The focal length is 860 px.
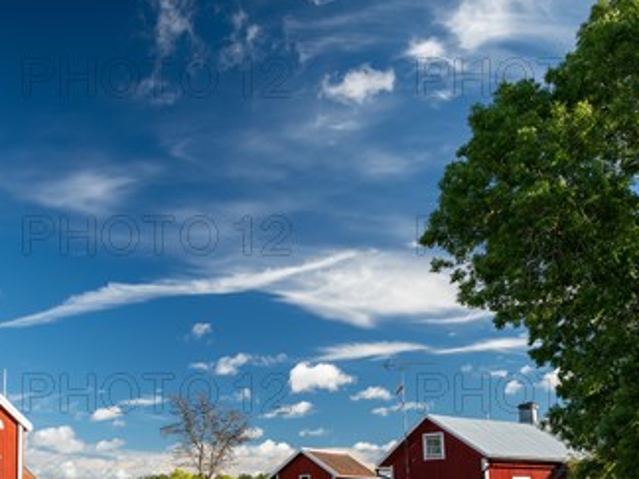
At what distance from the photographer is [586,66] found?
25382 mm

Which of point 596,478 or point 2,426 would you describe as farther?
point 2,426

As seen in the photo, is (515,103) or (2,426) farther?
(2,426)

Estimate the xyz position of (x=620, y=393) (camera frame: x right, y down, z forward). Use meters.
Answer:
(7.52, 3.91, 22.67)

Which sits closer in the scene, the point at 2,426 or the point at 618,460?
the point at 618,460

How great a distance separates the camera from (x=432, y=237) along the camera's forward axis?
27372 millimetres

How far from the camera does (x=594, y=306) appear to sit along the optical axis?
2354 centimetres

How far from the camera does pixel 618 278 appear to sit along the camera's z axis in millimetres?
23538

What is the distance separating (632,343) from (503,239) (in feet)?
14.0

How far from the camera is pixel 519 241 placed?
24.7m

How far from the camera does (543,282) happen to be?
2529 cm

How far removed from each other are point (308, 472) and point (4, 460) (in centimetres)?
1995

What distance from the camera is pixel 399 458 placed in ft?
142

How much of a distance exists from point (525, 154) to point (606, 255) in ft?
10.9

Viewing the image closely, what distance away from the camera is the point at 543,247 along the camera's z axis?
24.8m

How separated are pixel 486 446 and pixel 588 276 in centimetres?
1817

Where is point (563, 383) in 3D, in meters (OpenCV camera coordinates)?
(7.03, 4.22, 25.98)

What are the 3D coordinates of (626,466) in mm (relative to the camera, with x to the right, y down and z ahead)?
(7919, 5934, 23295)

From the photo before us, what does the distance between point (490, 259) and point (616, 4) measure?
26.6ft

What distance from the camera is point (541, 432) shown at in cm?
4844

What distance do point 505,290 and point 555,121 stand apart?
506 cm
